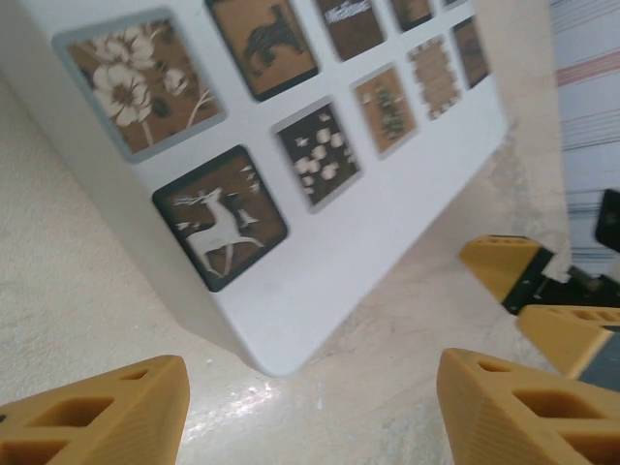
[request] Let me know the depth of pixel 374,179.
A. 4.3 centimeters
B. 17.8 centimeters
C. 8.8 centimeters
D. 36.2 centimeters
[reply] B
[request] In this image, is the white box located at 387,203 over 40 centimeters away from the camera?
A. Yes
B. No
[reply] B
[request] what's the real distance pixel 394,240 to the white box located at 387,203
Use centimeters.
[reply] 1.9 centimeters.
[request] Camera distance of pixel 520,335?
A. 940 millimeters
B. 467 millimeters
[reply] B
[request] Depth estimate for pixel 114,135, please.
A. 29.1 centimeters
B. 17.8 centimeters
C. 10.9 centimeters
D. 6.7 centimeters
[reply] C
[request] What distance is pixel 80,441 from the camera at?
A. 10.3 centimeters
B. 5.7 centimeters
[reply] B
